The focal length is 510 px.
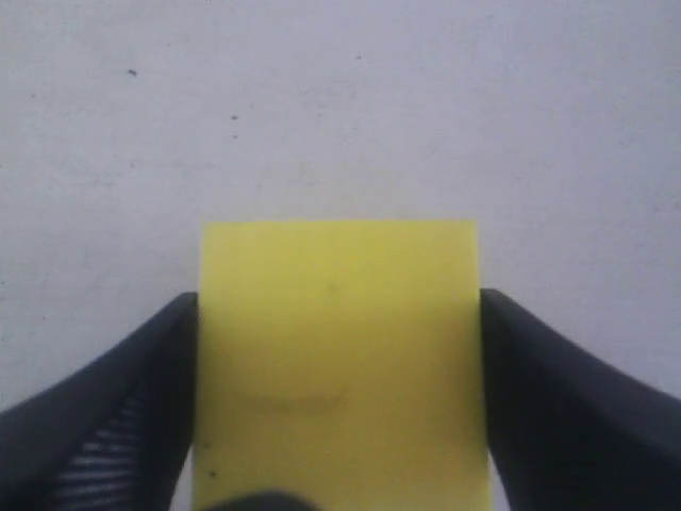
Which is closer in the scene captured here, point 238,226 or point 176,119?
point 238,226

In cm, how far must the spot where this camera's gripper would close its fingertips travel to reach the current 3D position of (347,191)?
7.0

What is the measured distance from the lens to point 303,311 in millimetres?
111

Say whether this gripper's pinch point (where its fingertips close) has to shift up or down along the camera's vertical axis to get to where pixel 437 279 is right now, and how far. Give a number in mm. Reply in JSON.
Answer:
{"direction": "up", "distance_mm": 18}

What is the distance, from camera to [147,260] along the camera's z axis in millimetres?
174

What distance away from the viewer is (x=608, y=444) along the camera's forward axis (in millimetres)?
71

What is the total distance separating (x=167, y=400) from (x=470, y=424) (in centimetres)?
6.2

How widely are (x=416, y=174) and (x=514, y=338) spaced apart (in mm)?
88

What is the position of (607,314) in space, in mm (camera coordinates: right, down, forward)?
(89, 26, 167)

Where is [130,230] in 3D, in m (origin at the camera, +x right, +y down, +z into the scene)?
(-0.069, -0.001, 0.176)

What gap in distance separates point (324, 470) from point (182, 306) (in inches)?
1.81

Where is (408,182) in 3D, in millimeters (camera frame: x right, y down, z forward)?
(26, -17, 177)

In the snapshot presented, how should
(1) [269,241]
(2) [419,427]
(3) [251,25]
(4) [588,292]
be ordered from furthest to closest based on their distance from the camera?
(3) [251,25] → (4) [588,292] → (1) [269,241] → (2) [419,427]

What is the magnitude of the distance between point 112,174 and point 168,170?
20mm

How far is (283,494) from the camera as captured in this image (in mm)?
50

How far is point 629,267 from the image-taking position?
6.69 inches

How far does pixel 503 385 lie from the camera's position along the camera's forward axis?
0.103 metres

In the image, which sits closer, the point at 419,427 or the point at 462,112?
the point at 419,427

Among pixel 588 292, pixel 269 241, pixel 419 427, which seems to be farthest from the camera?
pixel 588 292

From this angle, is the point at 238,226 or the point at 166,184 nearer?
the point at 238,226

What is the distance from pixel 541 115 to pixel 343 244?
10.7 centimetres

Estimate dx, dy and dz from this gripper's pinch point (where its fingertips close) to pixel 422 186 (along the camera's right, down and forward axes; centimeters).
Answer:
(3.1, -4.4, 5.6)

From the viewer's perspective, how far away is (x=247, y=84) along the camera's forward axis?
186mm

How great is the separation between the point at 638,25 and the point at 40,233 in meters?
0.224

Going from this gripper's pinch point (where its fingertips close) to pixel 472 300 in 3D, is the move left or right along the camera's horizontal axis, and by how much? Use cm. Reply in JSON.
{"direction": "right", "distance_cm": 3.1}

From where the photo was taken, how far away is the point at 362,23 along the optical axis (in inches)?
7.47

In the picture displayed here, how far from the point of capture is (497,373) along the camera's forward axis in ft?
0.347
